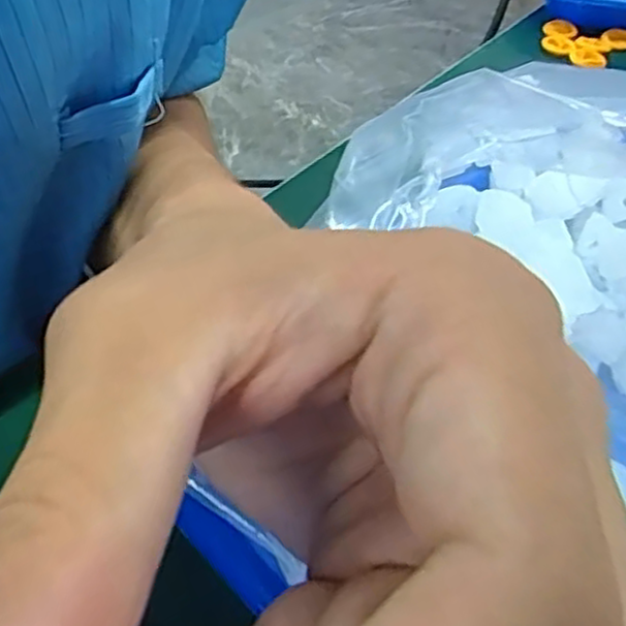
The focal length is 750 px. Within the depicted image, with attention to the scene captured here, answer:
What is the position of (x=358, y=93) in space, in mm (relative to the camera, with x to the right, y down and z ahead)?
(106, -512, 1714)

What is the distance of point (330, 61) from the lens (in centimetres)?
179.1

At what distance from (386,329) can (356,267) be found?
0.012 meters

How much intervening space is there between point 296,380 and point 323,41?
74.61 inches

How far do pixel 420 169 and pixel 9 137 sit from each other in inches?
4.89

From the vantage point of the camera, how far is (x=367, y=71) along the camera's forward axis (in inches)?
69.89

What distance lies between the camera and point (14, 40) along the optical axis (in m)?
0.168

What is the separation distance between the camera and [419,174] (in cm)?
23.8

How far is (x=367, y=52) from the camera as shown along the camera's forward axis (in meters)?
1.867

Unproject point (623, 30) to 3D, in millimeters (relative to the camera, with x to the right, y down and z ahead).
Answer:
(183, -168, 443)

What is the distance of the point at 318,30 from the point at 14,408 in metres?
1.843

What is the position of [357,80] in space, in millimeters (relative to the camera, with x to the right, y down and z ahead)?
(105, -554, 1744)

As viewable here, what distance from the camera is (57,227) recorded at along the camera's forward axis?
227 mm

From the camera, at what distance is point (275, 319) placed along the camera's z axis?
111mm

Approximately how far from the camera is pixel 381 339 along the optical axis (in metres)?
0.103

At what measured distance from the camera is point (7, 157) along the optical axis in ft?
0.603
